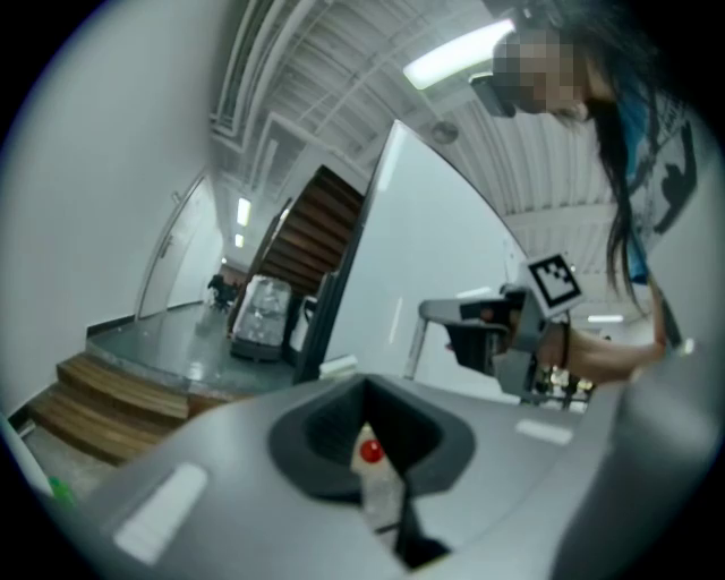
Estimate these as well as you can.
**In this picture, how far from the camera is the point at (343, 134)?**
1.461 metres

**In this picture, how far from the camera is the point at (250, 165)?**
1.855 metres

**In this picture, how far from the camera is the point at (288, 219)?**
2.298 metres

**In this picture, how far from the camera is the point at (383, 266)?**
0.350 metres

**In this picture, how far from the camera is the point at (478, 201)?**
0.597 metres

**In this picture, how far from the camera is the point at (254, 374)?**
1.547 metres

